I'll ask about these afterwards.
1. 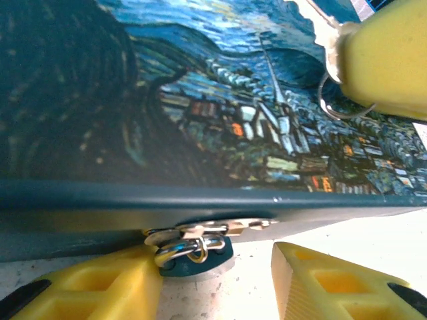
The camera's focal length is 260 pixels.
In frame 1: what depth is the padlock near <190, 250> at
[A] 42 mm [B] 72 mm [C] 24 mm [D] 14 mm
B
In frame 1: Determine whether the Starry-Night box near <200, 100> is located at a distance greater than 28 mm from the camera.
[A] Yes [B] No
A
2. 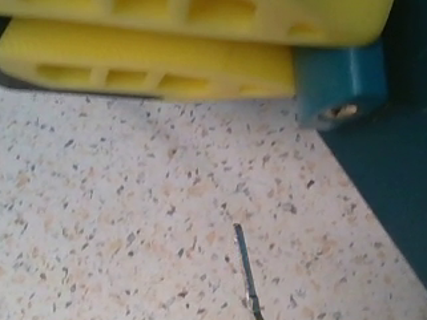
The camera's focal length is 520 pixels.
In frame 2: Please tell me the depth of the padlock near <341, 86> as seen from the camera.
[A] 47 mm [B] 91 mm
B
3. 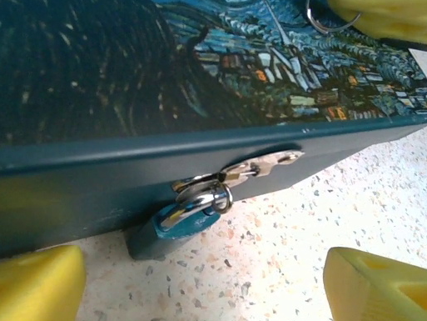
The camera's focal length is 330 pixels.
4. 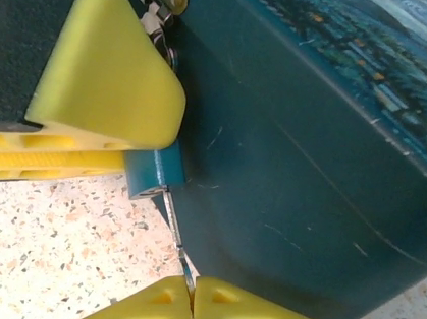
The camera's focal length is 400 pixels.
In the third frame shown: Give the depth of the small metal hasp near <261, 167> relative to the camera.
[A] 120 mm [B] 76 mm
B
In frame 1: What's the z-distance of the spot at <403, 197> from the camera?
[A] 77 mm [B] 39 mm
A
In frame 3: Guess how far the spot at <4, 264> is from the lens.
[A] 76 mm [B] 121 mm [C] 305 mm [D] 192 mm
A
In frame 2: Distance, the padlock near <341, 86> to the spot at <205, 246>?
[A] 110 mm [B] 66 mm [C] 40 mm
A
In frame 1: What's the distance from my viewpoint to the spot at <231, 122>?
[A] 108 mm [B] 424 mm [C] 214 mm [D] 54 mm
D
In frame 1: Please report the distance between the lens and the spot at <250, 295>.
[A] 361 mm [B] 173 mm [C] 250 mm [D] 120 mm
D
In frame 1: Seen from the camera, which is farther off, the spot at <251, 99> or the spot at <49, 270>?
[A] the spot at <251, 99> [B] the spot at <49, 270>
B
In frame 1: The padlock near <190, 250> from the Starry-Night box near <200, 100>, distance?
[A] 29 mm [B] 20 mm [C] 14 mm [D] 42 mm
D
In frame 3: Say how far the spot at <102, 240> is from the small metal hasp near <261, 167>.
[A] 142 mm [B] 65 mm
B
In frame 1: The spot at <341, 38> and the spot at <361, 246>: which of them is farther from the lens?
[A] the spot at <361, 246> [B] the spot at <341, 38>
A
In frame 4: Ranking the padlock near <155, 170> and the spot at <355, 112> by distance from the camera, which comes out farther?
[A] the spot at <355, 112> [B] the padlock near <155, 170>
B
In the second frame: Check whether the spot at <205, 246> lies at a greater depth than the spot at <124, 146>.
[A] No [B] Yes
A
